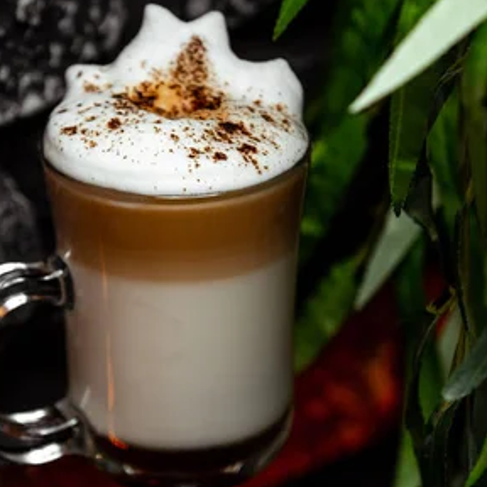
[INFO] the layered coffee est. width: 7.0 centimeters.
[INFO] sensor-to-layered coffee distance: 79.4 centimeters.
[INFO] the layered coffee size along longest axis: 13.6 centimeters.
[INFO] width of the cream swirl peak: 7.5 centimeters.
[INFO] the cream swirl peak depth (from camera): 81.3 centimeters.
